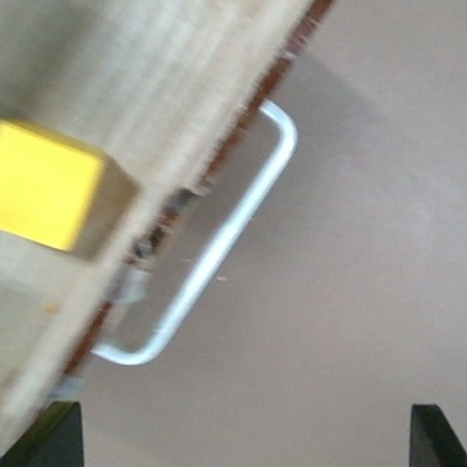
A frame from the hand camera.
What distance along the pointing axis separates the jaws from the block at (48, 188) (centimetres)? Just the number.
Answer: 10.6
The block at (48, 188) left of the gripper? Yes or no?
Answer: Yes.
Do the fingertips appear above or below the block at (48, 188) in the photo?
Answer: Below.
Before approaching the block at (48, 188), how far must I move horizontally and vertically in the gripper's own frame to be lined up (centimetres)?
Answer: left by 10.0 and up by 6.9
